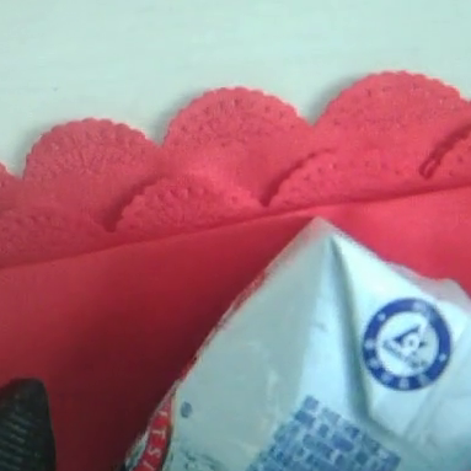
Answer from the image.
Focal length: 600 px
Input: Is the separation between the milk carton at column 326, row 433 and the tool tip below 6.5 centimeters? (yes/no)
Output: Yes.
